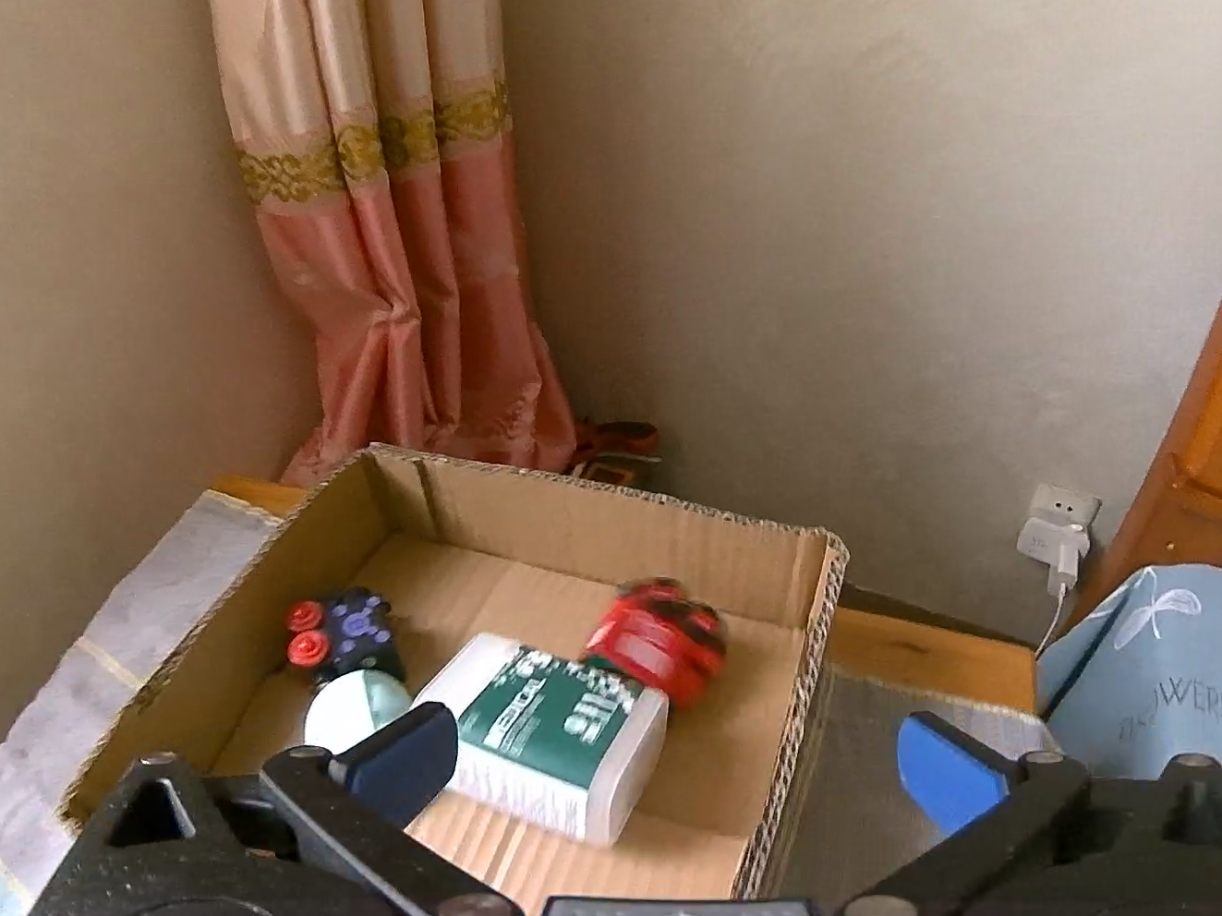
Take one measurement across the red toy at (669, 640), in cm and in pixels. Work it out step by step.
True size: about 5.6 cm
Edges: (608, 607), (720, 669)
Size in the image = sqrt((720 - 608)^2 + (669 - 607)^2) = 128 px
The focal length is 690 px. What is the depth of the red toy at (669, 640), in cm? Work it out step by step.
Distance = focal length * true size / size in the image = 690 * 5.6 / 128 = 30.2 cm
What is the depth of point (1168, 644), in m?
0.458
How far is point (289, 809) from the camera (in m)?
0.072
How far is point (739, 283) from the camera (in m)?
0.752
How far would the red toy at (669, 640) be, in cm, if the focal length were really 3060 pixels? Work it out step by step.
Distance = focal length * true size / size in the image = 3060 * 5.6 / 128 = 133.9 cm
